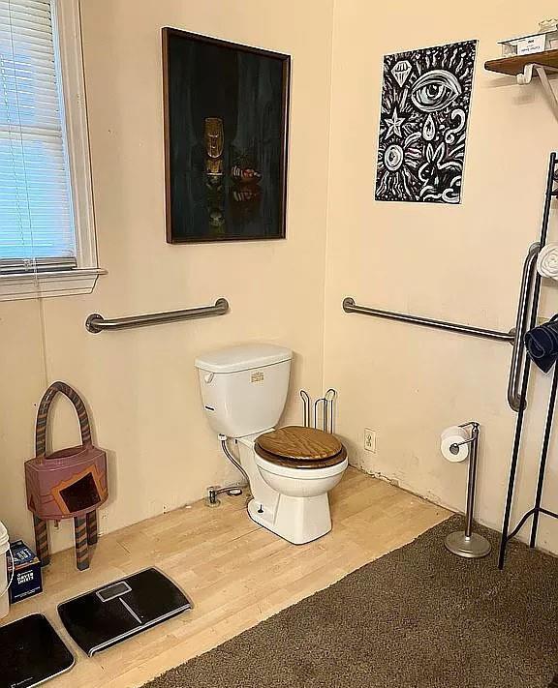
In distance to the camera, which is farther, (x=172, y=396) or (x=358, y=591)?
(x=172, y=396)

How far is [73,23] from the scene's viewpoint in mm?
2037

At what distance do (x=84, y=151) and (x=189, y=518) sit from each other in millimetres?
1511

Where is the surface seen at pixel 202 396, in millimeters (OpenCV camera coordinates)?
(-314, 216, 2584)

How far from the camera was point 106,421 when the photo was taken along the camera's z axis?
2.40 m

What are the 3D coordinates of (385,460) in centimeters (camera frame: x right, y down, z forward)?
(50, 55, 297)

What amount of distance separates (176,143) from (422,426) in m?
1.58

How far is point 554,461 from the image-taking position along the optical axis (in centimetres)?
236

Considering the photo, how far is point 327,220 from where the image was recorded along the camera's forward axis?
300 cm

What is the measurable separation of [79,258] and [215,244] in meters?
0.60

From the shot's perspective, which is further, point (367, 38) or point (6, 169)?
point (367, 38)

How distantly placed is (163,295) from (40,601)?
1.17 m

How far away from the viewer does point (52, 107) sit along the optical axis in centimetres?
205

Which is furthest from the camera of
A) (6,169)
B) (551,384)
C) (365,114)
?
(365,114)

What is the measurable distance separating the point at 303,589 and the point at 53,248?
147 cm

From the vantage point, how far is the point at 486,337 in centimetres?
245

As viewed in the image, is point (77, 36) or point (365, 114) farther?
point (365, 114)

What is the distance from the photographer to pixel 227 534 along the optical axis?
2.53 m

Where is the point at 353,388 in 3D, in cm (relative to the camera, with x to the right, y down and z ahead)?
(36, 22, 305)

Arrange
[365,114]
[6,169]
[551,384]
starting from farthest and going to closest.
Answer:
1. [365,114]
2. [551,384]
3. [6,169]

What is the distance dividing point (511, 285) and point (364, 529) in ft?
3.73

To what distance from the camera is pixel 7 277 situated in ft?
6.67

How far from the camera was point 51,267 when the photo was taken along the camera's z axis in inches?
84.7
